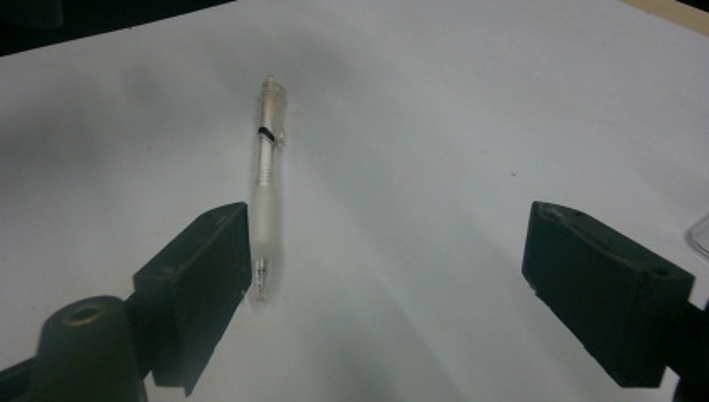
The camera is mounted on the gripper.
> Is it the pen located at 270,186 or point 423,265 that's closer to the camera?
Point 423,265 is closer to the camera.
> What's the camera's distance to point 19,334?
It's 14.0 cm away.
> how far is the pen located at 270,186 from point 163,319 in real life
I get 12.5 cm.
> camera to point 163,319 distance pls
Close to 6.3 cm.
